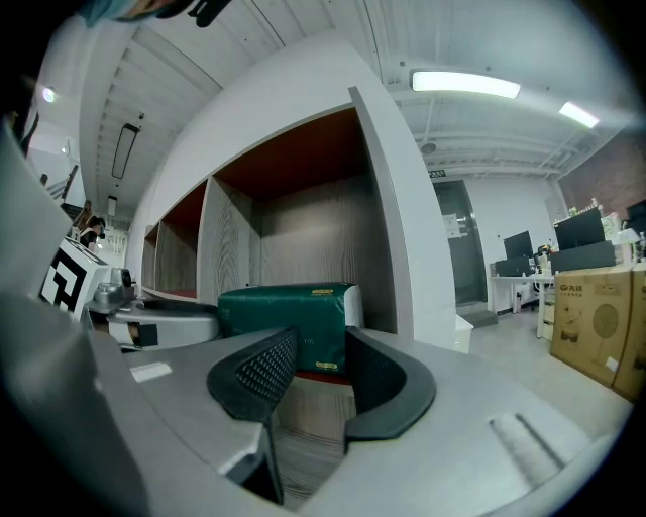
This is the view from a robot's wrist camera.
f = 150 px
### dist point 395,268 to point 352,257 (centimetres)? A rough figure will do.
Close to 15 cm.

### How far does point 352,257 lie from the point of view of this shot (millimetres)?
Close to 244 mm.

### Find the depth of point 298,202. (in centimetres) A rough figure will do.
It's 30 cm away.

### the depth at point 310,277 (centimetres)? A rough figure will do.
The camera is 27 cm from point 310,277.

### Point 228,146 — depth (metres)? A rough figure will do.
Its depth is about 0.41 m.

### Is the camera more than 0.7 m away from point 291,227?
no

